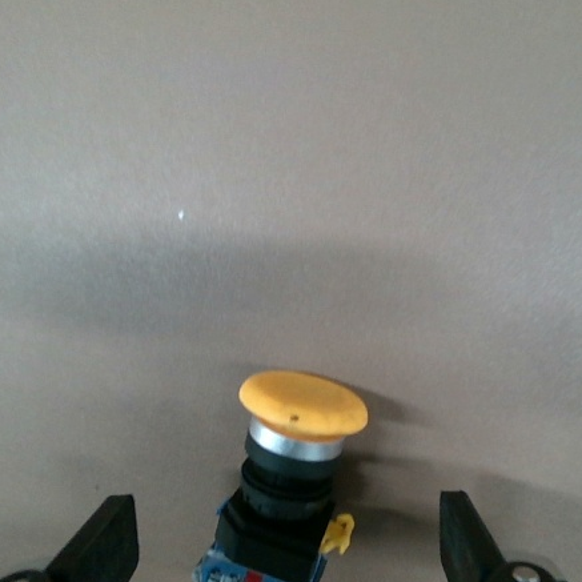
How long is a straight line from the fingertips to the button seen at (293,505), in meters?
0.015 m
